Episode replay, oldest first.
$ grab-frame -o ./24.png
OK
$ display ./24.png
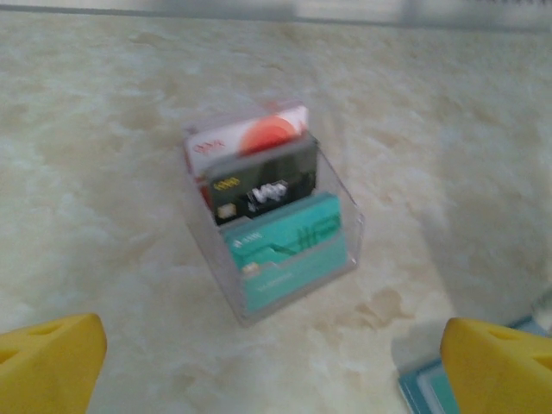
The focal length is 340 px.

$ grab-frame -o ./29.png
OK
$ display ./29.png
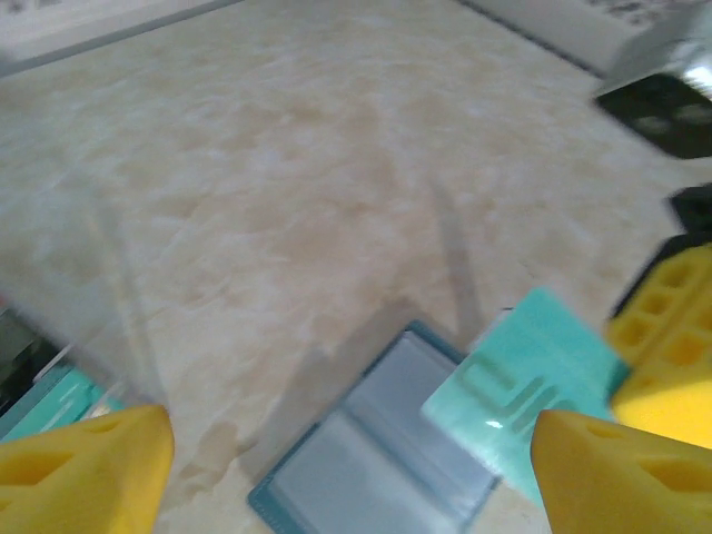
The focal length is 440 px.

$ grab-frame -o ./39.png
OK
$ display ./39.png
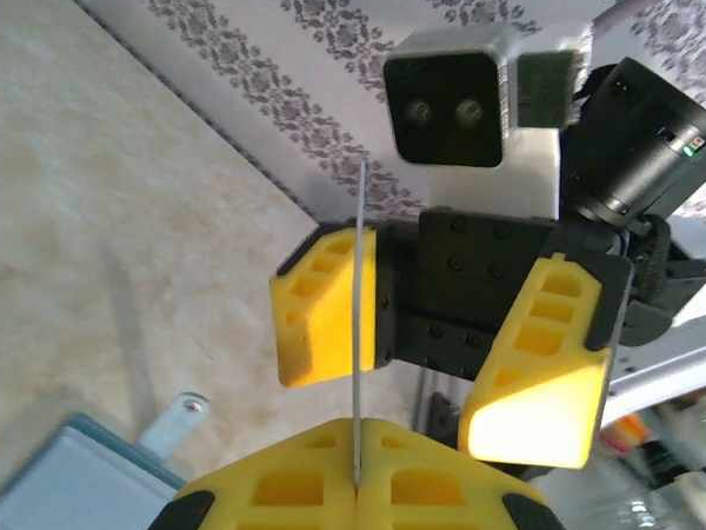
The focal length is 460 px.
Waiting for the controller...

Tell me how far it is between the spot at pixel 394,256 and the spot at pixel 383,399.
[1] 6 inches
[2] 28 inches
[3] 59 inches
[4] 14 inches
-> 4
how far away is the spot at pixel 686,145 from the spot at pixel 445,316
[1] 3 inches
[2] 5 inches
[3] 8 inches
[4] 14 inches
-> 2
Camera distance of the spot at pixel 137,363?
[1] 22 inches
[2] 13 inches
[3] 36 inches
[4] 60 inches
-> 2
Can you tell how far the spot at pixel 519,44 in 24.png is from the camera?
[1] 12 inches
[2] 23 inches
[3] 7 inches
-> 2
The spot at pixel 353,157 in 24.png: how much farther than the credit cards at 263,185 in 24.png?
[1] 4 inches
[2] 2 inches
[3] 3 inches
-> 1
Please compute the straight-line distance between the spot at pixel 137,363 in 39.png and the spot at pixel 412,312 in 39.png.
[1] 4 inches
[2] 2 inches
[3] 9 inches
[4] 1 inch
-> 3
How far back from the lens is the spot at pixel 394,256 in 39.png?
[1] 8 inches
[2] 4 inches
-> 1
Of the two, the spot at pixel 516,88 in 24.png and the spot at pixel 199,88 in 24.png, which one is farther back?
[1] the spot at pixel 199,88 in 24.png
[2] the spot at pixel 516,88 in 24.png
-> 2
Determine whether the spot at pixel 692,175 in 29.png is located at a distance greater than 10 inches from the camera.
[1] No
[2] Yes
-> 2
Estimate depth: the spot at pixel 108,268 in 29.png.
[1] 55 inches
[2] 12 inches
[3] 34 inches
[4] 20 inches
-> 2
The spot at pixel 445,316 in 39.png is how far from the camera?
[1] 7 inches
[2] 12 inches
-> 1
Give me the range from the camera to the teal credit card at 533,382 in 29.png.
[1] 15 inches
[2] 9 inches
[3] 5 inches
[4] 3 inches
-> 3
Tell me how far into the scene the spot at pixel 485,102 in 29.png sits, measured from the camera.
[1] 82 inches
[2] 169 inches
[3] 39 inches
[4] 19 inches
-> 4
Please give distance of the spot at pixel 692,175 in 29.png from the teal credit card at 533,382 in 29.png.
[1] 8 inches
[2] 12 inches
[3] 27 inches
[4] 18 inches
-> 4
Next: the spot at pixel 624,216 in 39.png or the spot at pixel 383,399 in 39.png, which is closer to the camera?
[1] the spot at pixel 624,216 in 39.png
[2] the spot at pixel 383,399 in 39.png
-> 1
